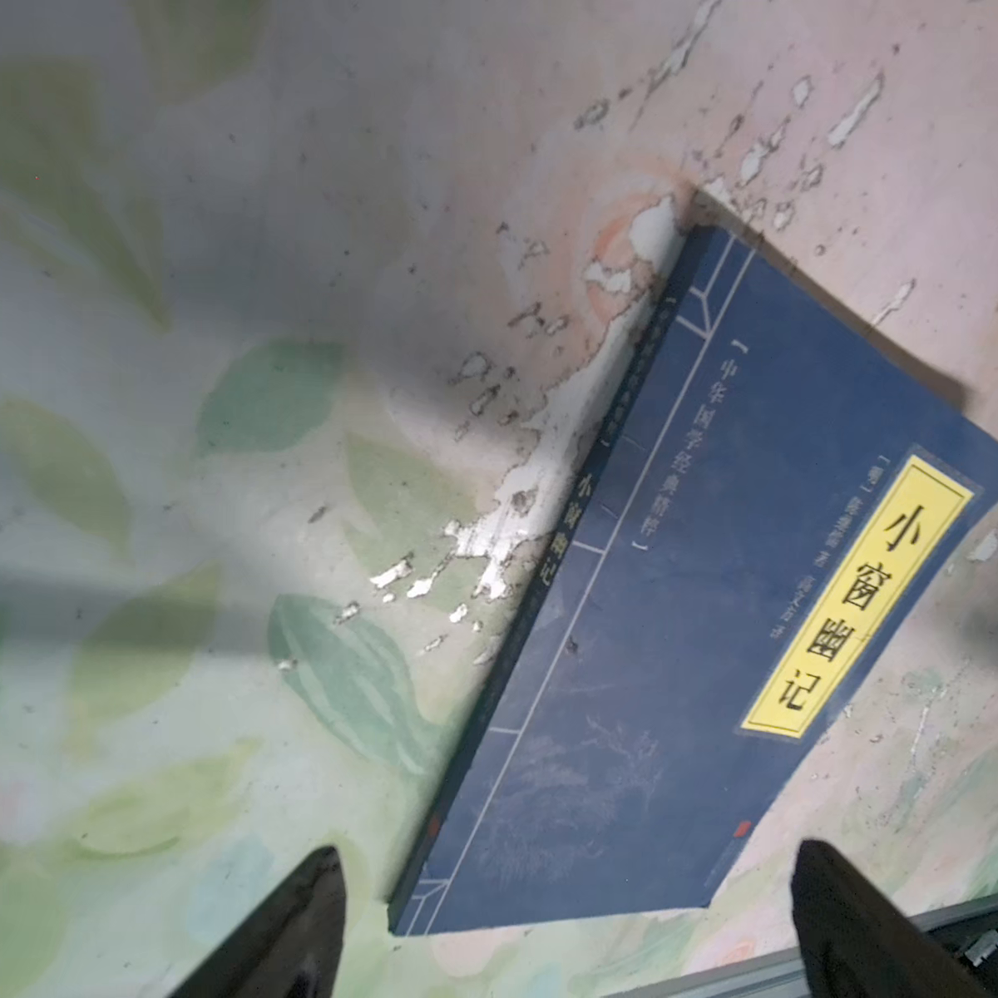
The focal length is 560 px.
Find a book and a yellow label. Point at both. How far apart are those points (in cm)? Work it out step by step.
Book: at (784, 483), depth ≈ 14.4 cm
Yellow label: at (917, 511), depth ≈ 16.5 cm
Difference in the image plane ≈ 4.8 cm
Depth difference = 16.5 - 14.4 = 2.1 cm
Distance = sqrt(difference in the image plane^2 + depth difference^2) = sqrt(4.8^2 + 2.1^2) = 5.2 cm
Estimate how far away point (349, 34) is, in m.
0.083
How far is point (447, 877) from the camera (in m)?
0.155
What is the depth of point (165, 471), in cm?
9.6
